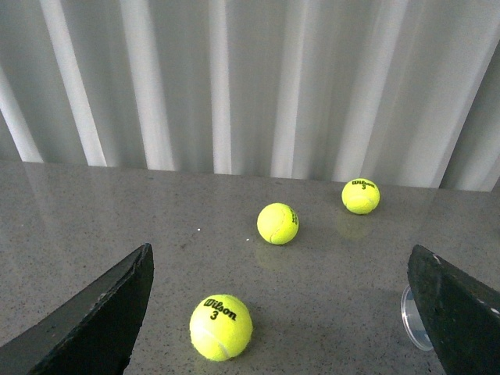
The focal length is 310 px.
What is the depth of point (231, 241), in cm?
51.7
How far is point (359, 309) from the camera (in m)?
0.412
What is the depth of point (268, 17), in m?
0.555
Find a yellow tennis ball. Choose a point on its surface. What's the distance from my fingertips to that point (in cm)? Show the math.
Where the fingertips would meet: at (277, 257), depth ~ 10.2 cm
Yellow tennis ball: at (221, 327), depth ~ 32.3 cm
Forward = object depth - fingertip depth = 32.3 - 10.2 = 22.1 cm
Right of the fingertips ~ -3.8 cm
Down from the fingertips ~ 12.0 cm
Straight-line distance = sqrt(forward**2 + right**2 + down**2) = sqrt(22.1**2 + (-3.8)**2 + 12.0**2) = 25.4 cm
